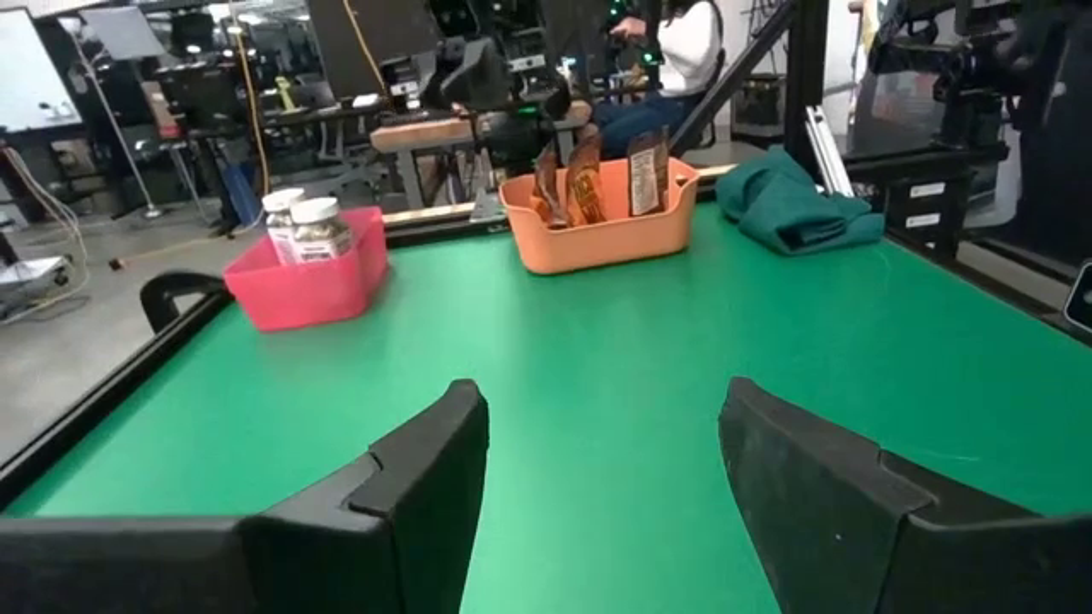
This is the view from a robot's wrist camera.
Query: Does the jar at x=325, y=236 surpass 90 mm in width? Format: JSON
Result: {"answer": false}
Query: Give me the depth of the brown sachet at x=582, y=181. In mm, please. Format: JSON
Result: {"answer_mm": 580}
Query: I want to know how far the jar at x=325, y=236 is from the pink bin at x=304, y=295. In mm, please. Format: JSON
Result: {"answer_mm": 63}
Query: i need the depth for the jar at x=325, y=236
In mm, please. Format: JSON
Result: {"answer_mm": 549}
